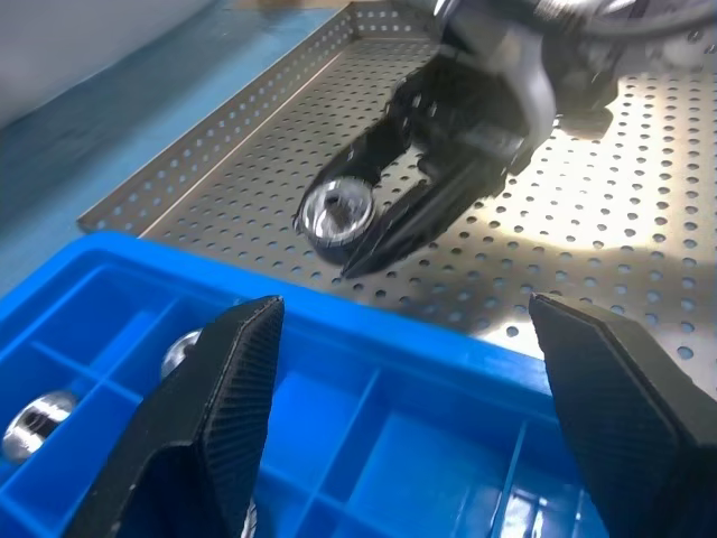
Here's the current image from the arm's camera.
**As seen in the photo, which lies farther from the camera: the held roller at (336, 214) or the spot at (348, 21)?**
The spot at (348, 21)

**Does the spot at (100, 330) or the spot at (565, 355) sit farther from the camera?**
The spot at (100, 330)

**The spot at (74, 281) is how far from the camera?**
231 mm

**Please determine how far apart the spot at (348, 21) and the held roller at (336, 214) are.**
429 mm

**Depth reading at the spot at (391, 473)?**
174 mm

